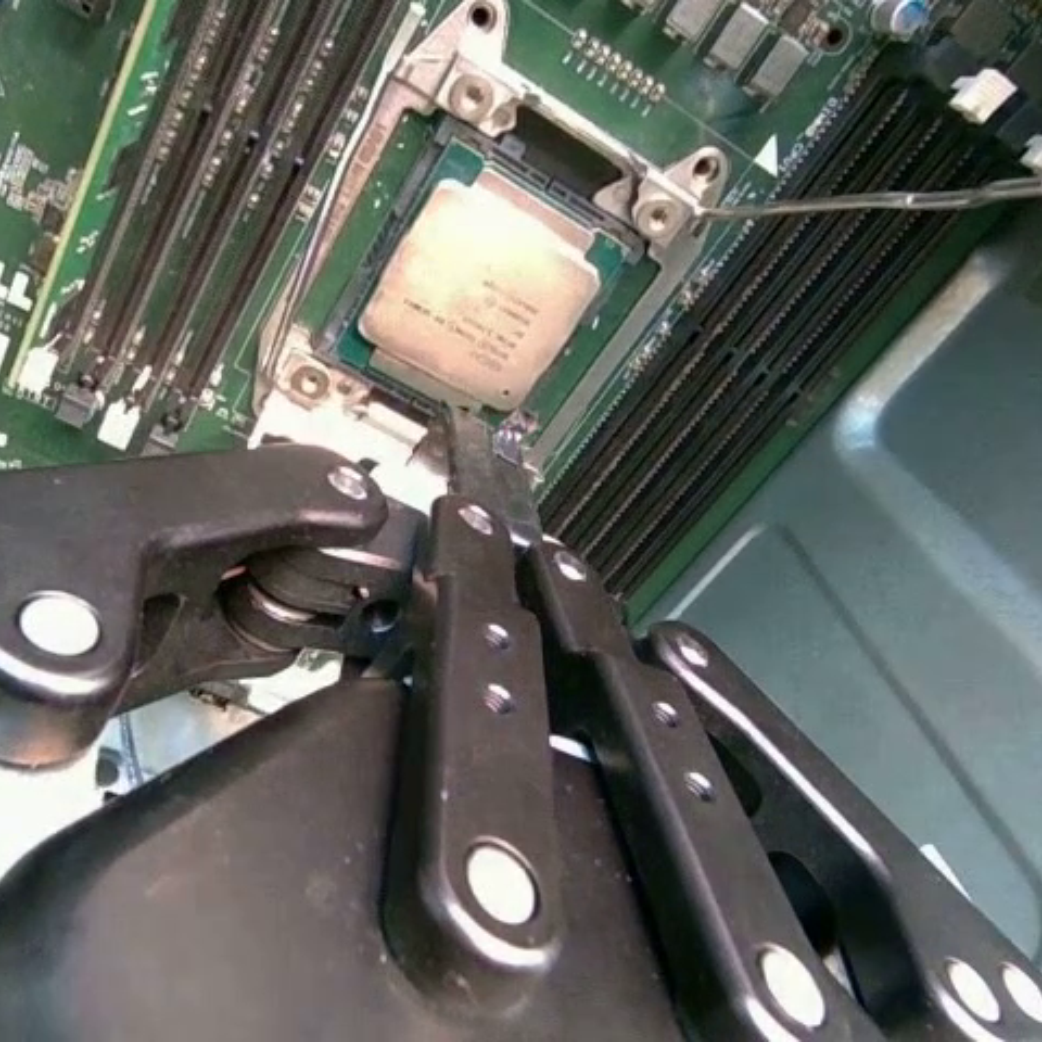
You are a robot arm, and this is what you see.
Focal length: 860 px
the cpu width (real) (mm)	43
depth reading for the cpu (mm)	186
